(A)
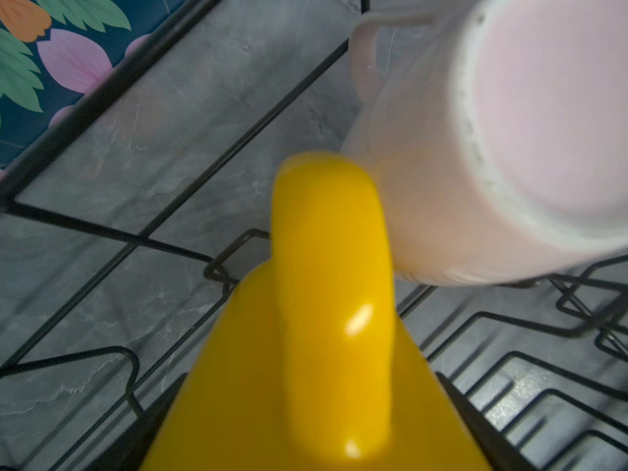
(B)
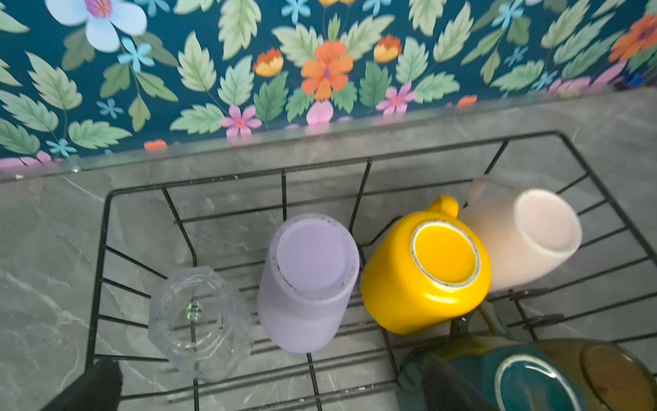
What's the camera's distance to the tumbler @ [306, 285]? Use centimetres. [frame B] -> 19.4 cm
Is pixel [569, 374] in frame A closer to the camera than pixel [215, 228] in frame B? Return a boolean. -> True
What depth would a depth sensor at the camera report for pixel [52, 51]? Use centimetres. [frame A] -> 19.7 cm
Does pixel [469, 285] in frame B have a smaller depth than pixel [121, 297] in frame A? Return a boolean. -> False
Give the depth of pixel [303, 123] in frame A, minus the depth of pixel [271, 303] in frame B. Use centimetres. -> -3.4 cm
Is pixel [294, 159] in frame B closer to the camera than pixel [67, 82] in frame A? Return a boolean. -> False
